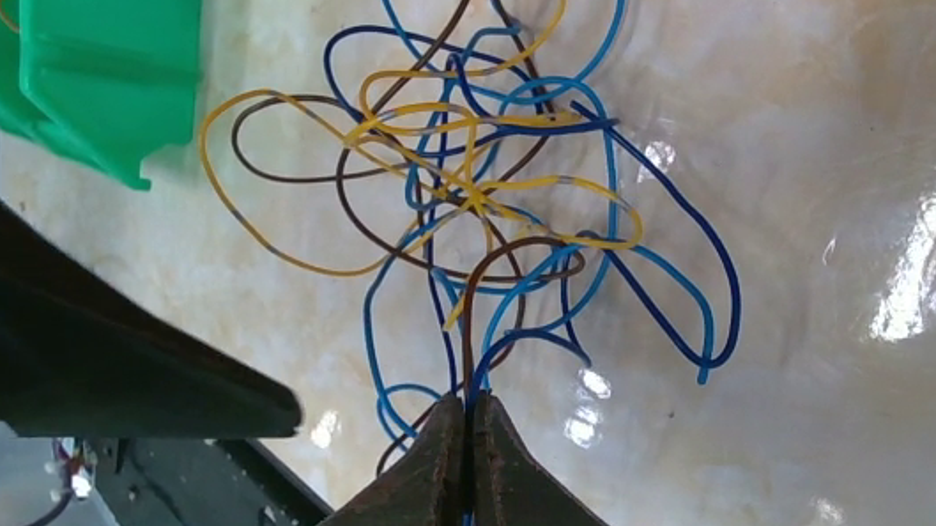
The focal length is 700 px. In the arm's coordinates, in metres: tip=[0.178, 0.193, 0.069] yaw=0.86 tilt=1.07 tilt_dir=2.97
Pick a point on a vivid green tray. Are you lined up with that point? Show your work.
Vivid green tray: at (110, 4)
Going straight down, the gripper lands at: (623, 385)
Gap right in the picture ≈ -0.236 m
Gap up in the picture ≈ 0.156 m
Picture right, in the arm's axes = (cos(yaw), sin(yaw)) = (cos(0.86), sin(0.86)) = (0.652, 0.758)
Picture up, in the arm's axes = (-sin(yaw), cos(yaw)) = (-0.758, 0.652)
Move = gap right × picture right + gap up × picture up = -0.236 × (0.652, 0.758) + 0.156 × (-0.758, 0.652) = (-0.272, -0.077) m
New position = tip + move = (0.178, 0.193) + (-0.272, -0.077) = (-0.094, 0.116) m
Length of the move = √((-0.272)² + (-0.077)²) = 0.283 m
Lined up (within 0.02 m)? 0.283 ≥ 0.02, so no
